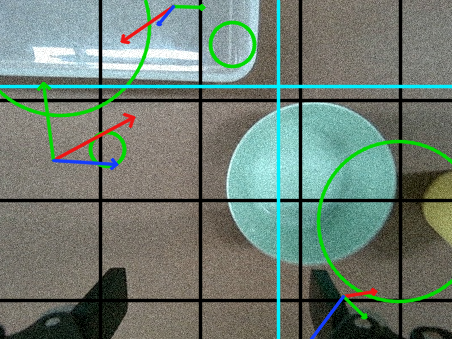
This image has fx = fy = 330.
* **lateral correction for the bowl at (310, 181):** 3 inches to the right
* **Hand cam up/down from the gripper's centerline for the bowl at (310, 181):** up
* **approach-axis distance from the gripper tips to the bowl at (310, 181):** 5 inches
